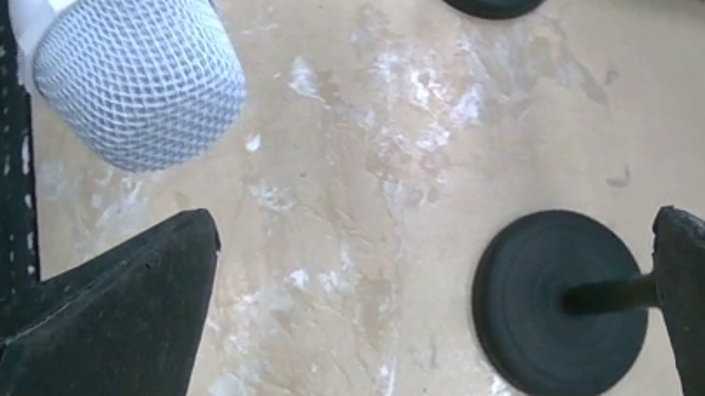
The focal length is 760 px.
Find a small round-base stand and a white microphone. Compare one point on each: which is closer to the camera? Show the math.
Small round-base stand: pixel (561, 289), depth ≈ 43.1 cm
White microphone: pixel (131, 65), depth ≈ 16.6 cm
Depths: 16.6 < 43.1
Closer: white microphone
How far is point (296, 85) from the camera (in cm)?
42.9
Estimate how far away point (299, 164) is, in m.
0.418
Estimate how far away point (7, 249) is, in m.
0.356
